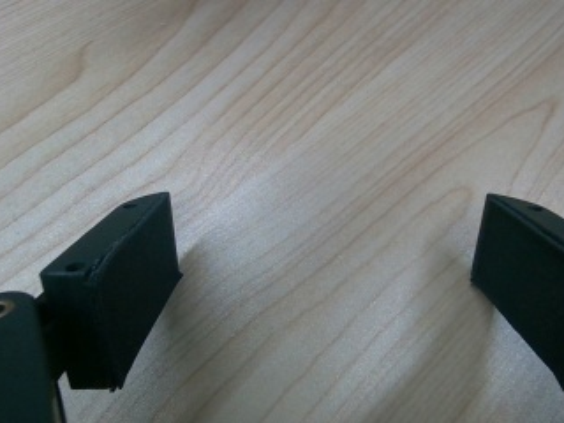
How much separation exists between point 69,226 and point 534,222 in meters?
0.12

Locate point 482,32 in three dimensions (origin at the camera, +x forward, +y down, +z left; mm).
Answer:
(141, -68, -76)

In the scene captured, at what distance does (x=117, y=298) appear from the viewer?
7.0 centimetres

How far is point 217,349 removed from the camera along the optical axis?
9.5 cm

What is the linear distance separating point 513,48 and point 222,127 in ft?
0.36

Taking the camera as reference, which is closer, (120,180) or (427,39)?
(120,180)

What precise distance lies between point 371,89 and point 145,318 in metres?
0.10

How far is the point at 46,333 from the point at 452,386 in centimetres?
8.6

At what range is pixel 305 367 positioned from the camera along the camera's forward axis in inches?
3.65

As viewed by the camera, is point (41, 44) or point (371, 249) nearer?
point (371, 249)

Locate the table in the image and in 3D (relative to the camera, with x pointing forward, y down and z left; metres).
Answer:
[318,133], at (0.123, -0.025, -0.012)

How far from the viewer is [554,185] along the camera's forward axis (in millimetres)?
112

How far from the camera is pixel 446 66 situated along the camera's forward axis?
0.13 meters

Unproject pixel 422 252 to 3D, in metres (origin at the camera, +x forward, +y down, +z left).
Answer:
(0.105, 0.011, -0.039)

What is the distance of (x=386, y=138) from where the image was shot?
0.398 ft

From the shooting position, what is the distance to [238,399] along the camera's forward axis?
90 millimetres

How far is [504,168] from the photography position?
115mm

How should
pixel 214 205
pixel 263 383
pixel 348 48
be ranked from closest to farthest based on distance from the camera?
pixel 263 383 < pixel 214 205 < pixel 348 48
